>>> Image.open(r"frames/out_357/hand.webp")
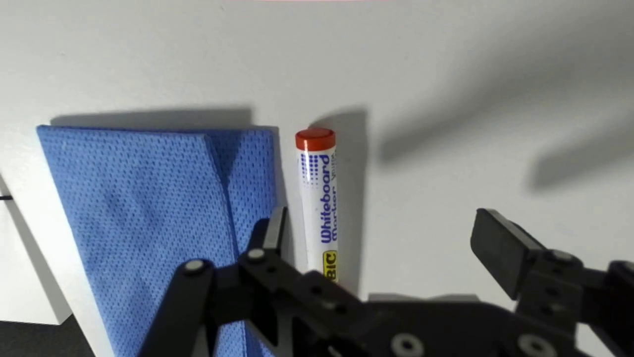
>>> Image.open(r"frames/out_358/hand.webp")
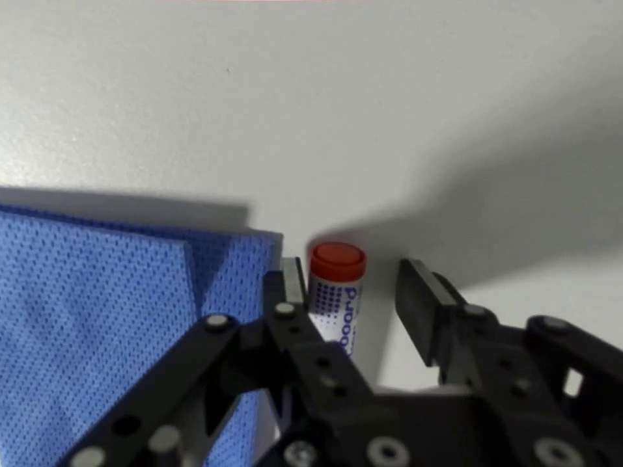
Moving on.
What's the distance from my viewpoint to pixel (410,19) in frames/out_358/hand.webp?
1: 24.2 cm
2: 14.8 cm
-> 2
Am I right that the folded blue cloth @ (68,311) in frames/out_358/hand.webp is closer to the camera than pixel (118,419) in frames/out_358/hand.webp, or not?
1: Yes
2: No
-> 2
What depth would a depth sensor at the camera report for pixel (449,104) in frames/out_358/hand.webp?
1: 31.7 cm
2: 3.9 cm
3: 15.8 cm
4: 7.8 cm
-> 3
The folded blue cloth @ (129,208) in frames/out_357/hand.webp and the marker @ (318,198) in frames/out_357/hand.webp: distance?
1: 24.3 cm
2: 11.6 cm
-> 2
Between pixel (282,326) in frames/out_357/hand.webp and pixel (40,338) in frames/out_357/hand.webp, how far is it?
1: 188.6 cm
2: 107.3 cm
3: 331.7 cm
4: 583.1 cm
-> 1
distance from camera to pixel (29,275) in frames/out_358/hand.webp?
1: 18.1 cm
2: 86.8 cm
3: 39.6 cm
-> 1
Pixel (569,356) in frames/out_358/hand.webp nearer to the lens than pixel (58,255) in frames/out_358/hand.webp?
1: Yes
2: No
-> 1
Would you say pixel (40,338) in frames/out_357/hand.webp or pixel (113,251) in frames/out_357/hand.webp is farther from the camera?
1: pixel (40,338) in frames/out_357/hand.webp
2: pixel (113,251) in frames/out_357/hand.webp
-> 1
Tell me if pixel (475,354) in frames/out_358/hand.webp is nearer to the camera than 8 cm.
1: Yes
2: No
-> 2
